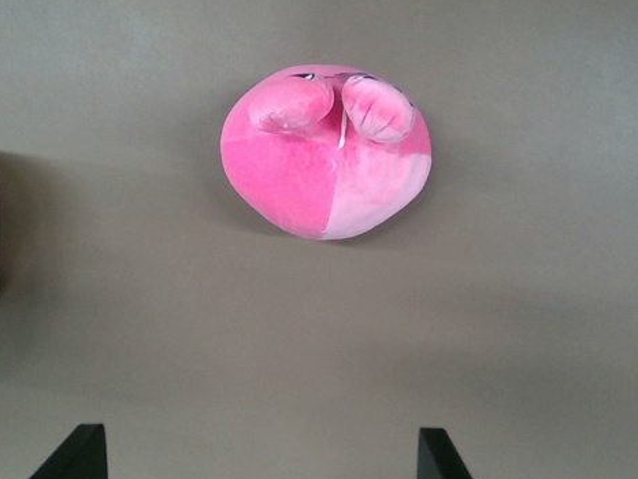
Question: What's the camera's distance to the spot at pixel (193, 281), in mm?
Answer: Roughly 573 mm from the viewpoint.

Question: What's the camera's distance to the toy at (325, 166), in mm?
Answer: Roughly 403 mm from the viewpoint.

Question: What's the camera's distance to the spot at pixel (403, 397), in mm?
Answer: Roughly 590 mm from the viewpoint.

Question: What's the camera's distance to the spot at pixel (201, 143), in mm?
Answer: Roughly 547 mm from the viewpoint.

